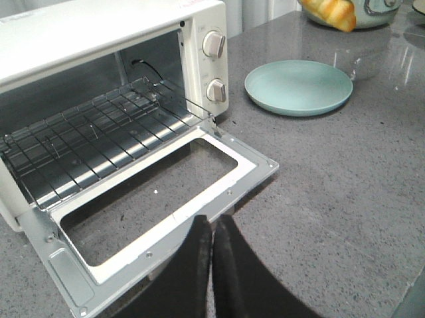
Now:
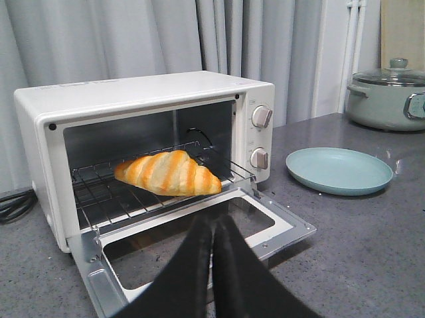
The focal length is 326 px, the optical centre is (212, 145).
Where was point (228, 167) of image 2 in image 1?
[184, 106]
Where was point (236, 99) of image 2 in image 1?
[182, 26]
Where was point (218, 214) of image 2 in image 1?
[179, 158]
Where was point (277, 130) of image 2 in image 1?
[233, 40]
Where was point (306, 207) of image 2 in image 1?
[268, 134]
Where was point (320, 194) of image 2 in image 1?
[281, 118]
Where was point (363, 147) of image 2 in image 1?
[323, 53]
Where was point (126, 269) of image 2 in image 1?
[90, 235]
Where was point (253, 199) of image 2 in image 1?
[214, 138]
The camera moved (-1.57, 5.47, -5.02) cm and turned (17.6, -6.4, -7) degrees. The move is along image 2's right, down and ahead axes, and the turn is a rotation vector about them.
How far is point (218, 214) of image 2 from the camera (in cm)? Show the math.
Same point in image 1: (179, 158)
Lens distortion: small
With the camera's turn undone = (179, 158) rotated by (-17.6, 6.4, 7) degrees = (207, 260)
Disparity in y = 260 − 214 = 46 px
Pixels from centre = 260 − 145 = 115 px
Depth = (focal length × move down − pixels from centre × move ahead) / disparity = (326 × 5.47 − 115 × (-5.02)) / 46 = (1783.22 − (-577.3)) / 46 = 2360.52 / 46 = 51.3 cm
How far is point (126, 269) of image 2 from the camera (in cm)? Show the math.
Same point in image 1: (90, 235)
Lens distortion: small
With the camera's turn undone = (90, 235) rotated by (-17.6, 6.4, 7) degrees = (99, 334)
Disparity in y = 334 − 269 = 65 px
Pixels from centre = 334 − 145 = 189 px
Depth = (focal length × move down − pixels from centre × move ahead) / disparity = (326 × 5.47 − 189 × (-5.02)) / 65 = (1783.22 − (-948.78)) / 65 = 2732 / 65 = 42.0 cm
